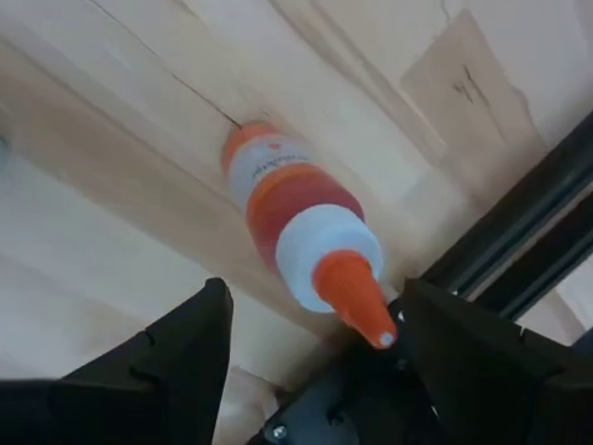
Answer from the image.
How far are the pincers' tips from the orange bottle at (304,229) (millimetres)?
The fingertips are 18 millimetres from the orange bottle at (304,229).
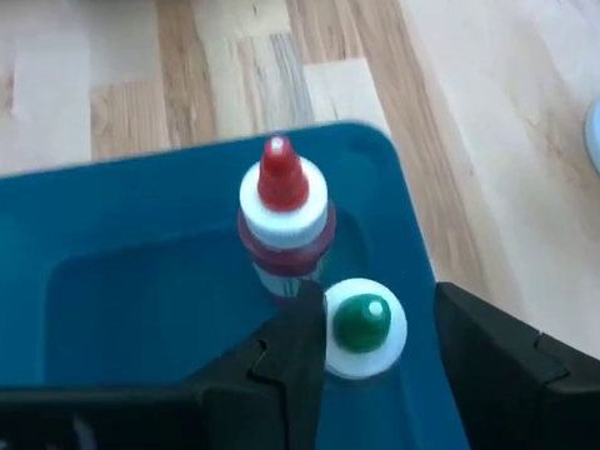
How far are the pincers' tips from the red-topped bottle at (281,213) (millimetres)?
The fingertips are 38 millimetres from the red-topped bottle at (281,213).
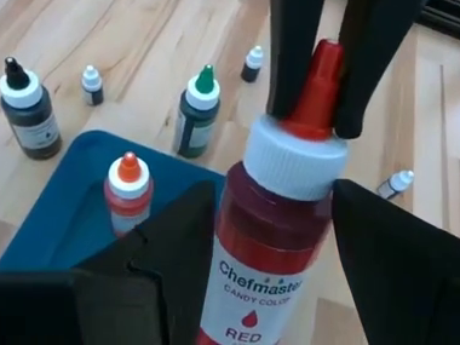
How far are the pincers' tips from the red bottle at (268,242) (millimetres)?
The fingertips are 13 millimetres from the red bottle at (268,242).
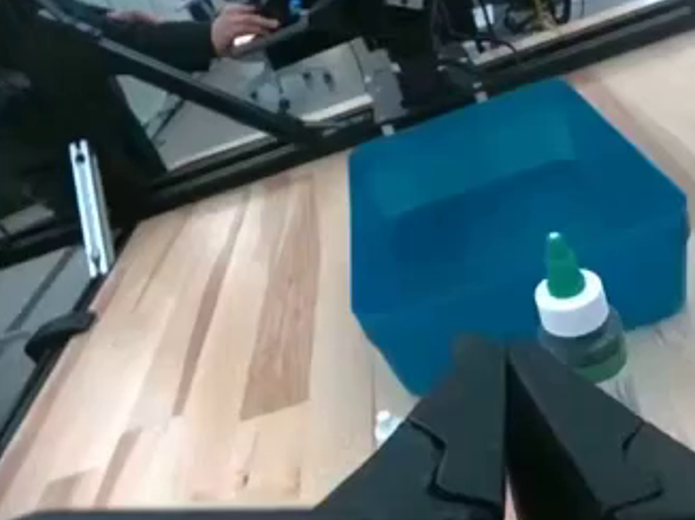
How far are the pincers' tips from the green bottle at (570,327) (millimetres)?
The fingertips are 166 millimetres from the green bottle at (570,327).
